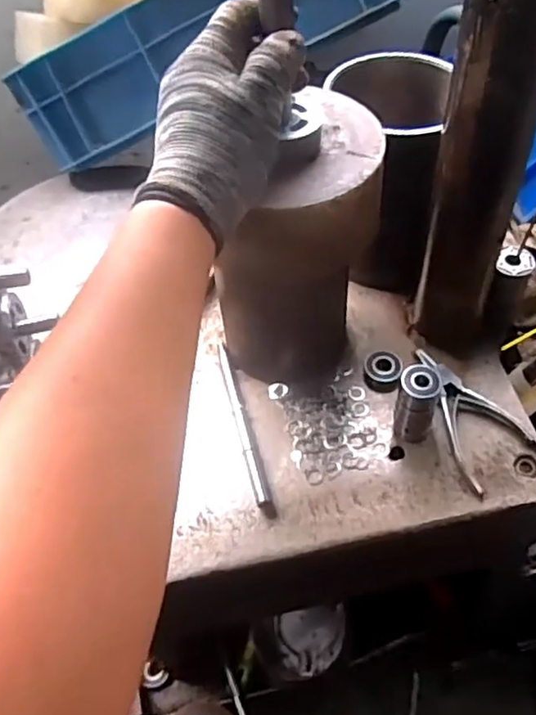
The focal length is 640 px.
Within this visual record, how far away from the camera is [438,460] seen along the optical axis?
0.528 m

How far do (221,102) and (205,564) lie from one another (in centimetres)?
32.7

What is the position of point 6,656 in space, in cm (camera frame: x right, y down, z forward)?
(-7.7, 8.7, 20.3)

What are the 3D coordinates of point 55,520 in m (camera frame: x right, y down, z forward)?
(-0.072, 0.055, 0.231)

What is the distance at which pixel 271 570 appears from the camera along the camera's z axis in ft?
2.696

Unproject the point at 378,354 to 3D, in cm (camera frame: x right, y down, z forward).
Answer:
(10.0, -0.3, 57.9)

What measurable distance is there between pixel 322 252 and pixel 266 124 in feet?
0.367

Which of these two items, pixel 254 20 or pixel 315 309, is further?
pixel 315 309

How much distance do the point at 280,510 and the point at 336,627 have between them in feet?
1.237

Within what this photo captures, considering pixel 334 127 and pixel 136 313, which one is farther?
pixel 334 127

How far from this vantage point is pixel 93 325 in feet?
0.942

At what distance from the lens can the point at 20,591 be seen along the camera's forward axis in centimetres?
21.3

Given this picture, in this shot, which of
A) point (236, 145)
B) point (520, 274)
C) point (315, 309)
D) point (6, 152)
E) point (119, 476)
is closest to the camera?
point (119, 476)

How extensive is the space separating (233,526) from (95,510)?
0.922 ft

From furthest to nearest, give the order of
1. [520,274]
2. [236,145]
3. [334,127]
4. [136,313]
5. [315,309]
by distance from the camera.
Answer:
[520,274], [315,309], [334,127], [236,145], [136,313]

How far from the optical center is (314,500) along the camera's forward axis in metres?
0.515

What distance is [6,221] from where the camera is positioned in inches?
27.45

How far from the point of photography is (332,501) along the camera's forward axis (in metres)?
0.514

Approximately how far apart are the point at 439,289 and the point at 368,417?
0.127 metres

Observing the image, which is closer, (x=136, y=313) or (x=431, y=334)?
(x=136, y=313)

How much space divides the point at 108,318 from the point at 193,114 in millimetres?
131

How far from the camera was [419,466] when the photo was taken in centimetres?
52.8

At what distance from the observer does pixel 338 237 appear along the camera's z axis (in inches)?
16.83
